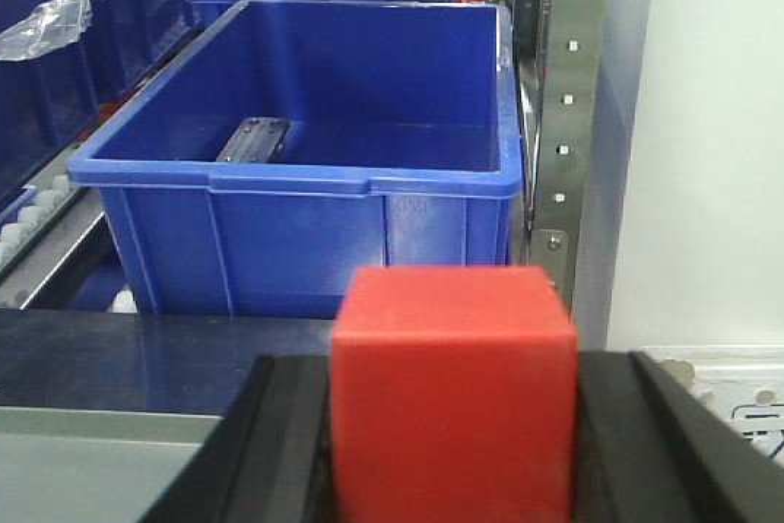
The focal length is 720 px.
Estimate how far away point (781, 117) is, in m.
0.71
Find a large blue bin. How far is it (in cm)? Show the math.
Location: (399, 171)
Edge pixels: (75, 154), (520, 162)
Apparent span = √((520 - 75)² + (162 - 154)²) = 445 px
Actual span ≈ 34.4 cm
Depth = focal length × actual span / apparent span = 720 × 34.4 / 445 = 55.7 cm
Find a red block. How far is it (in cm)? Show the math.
Location: (454, 358)
Edge pixels: (332, 411), (574, 411)
Apparent span = 574 - 332 = 242 px
Actual span ≈ 3.2 cm
Depth = focal length × actual span / apparent span = 720 × 3.2 / 242 = 9.5 cm
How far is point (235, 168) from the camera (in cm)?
54.2
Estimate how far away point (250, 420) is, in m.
0.09
